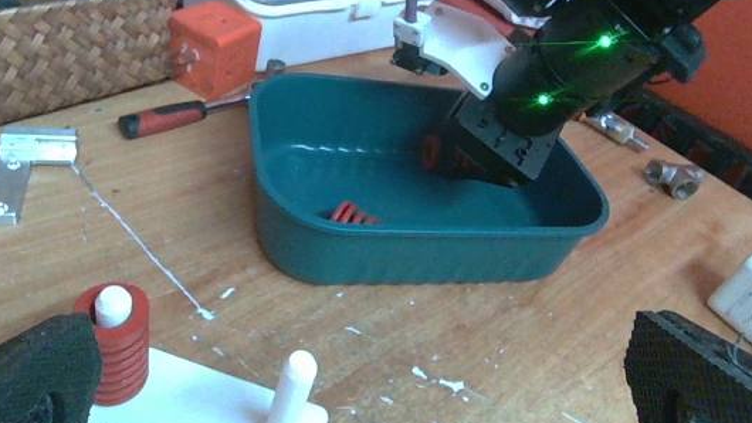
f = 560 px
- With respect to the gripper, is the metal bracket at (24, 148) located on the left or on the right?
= left
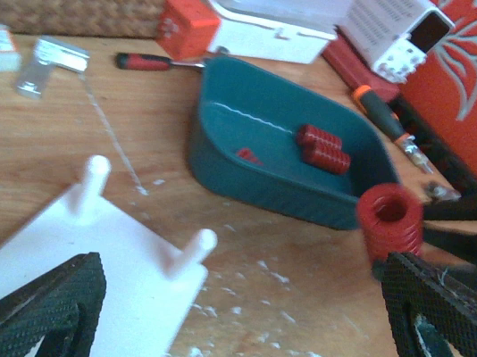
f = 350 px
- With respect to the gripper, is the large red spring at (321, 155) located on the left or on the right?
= right
